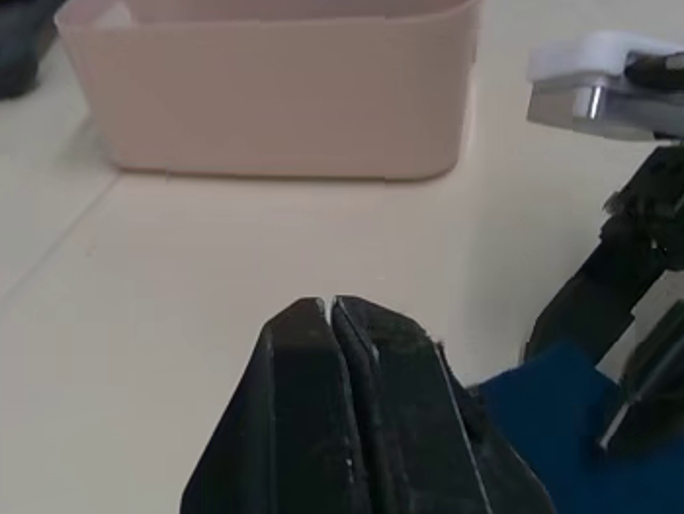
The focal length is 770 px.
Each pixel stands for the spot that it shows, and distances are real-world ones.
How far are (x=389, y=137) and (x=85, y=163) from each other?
21.4 centimetres

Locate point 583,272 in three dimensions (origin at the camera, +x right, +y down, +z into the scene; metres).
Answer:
(0.089, 0.006, 0.299)

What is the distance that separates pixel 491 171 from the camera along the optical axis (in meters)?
0.434

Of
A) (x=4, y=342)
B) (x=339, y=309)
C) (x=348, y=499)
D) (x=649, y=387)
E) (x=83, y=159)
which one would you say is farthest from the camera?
(x=83, y=159)

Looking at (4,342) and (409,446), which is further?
(4,342)

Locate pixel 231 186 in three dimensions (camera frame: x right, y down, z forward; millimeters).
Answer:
(-65, -41, 449)

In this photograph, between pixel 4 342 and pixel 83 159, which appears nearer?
pixel 4 342

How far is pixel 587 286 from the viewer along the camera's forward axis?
0.293m

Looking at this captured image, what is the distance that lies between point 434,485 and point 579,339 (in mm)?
240

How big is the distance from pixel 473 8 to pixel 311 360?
1.071 ft

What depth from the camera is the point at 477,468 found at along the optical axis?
6.7cm

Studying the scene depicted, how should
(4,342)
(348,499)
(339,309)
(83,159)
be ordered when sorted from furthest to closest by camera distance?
(83,159) > (4,342) > (339,309) > (348,499)

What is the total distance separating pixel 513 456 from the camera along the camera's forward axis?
7.0 centimetres

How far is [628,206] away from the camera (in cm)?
27.9

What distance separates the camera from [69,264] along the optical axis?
0.406 meters

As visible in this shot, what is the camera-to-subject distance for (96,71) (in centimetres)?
41.4

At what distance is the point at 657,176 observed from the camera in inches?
10.61

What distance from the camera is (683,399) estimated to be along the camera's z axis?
0.239 meters

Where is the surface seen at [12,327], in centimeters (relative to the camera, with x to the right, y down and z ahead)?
(-16.4, 3.5, 36.9)

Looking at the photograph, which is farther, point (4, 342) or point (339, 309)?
point (4, 342)

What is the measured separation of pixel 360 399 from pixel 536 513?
17 mm

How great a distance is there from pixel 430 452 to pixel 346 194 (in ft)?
1.204
